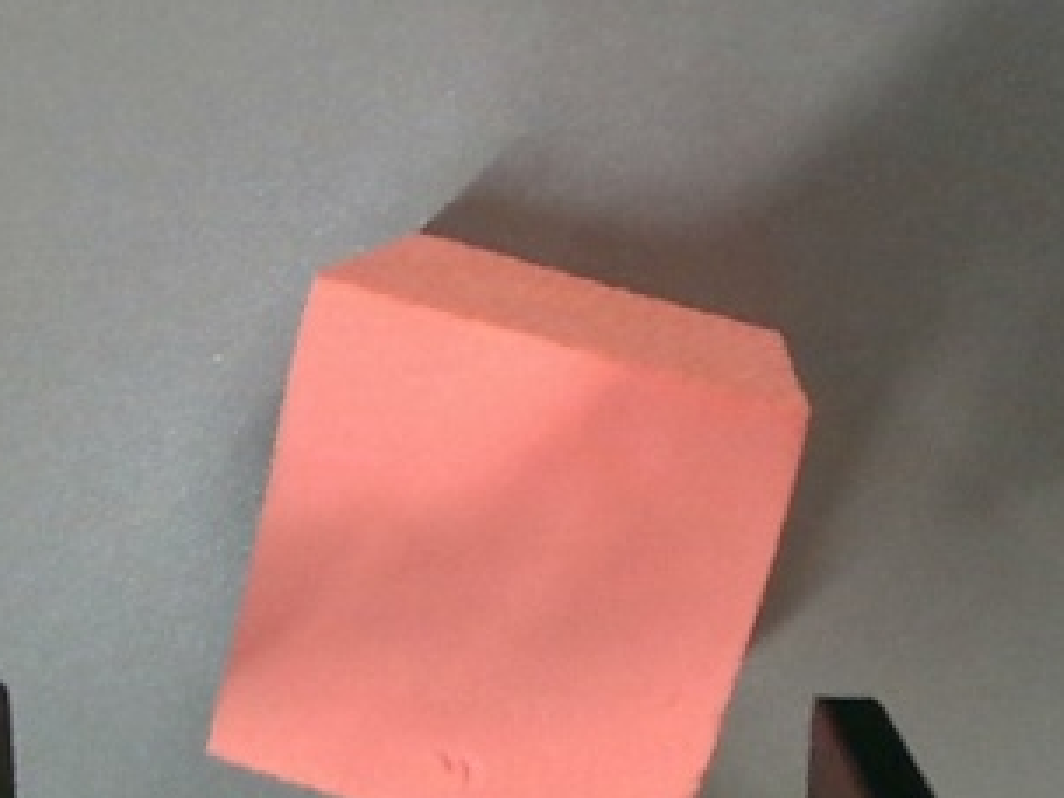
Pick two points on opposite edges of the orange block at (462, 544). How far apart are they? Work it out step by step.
Actual size ≈ 5.9 cm
Edges: (270, 490), (751, 625)
Size in pixels = sqrt((751 - 270)^2 + (625 - 490)^2) = 500 px
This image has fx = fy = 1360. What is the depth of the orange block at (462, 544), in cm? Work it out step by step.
Depth = focal length * actual size / size in pixels = 1360 * 5.9 / 500 = 16.0 cm
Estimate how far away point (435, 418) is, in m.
0.158
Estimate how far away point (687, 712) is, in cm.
15.8
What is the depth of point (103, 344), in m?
0.226
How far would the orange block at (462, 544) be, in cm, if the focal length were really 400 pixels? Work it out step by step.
Depth = focal length * actual size / size in pixels = 400 * 5.9 / 500 = 4.7 cm
